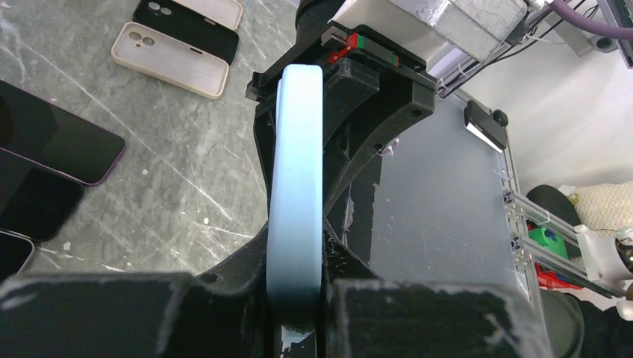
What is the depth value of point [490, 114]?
Approximately 36.6in.
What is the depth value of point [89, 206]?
Approximately 13.8in.
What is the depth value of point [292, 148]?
Approximately 3.1in.
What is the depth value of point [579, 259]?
Approximately 33.9in.
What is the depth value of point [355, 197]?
Approximately 21.2in.
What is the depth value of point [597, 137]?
Approximately 47.0in.
